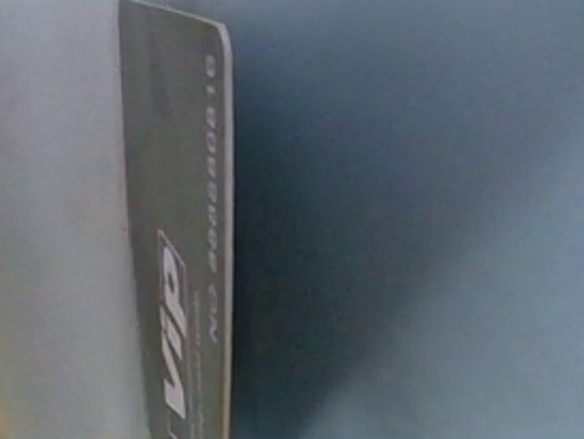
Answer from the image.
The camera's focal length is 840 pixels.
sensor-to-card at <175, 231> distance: 11.0 cm
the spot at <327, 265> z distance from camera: 10.6 cm
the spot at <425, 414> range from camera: 9.9 cm
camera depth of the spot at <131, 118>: 12.2 cm
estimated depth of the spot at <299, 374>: 11.2 cm
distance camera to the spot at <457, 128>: 9.3 cm
